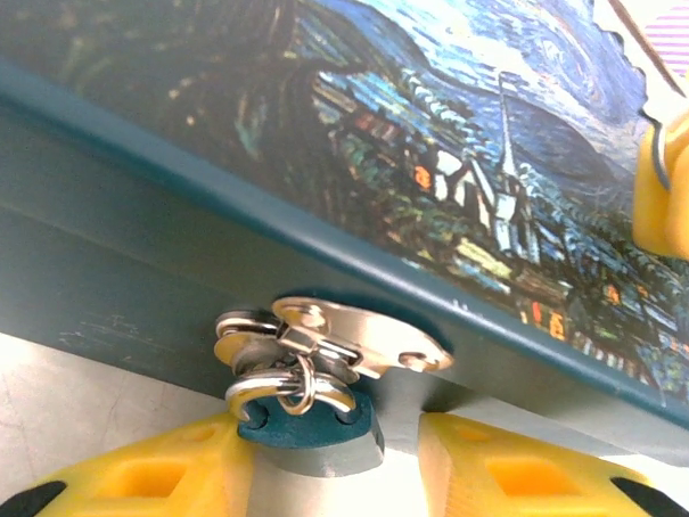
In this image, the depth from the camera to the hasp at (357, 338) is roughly 51 millimetres.
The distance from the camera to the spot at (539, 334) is 51 millimetres.
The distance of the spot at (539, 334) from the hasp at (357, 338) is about 21 millimetres.
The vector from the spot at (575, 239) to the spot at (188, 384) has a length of 79 millimetres.
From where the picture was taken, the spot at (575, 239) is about 62 millimetres away.
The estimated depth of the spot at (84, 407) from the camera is 85 millimetres.
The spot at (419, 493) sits 119 millimetres from the camera.
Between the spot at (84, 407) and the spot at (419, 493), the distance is 86 millimetres.
